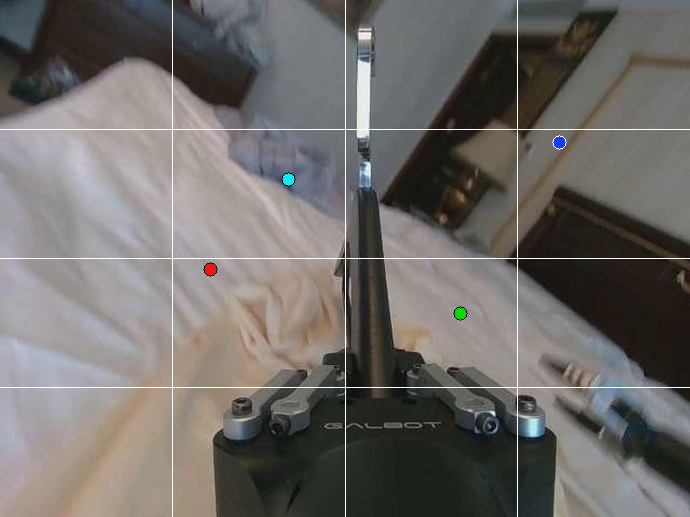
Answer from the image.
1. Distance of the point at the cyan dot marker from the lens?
111.3 centimeters
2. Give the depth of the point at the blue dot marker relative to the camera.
257.4 centimeters
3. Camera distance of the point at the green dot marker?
100.2 centimeters
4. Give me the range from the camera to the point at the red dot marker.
49.9 centimeters
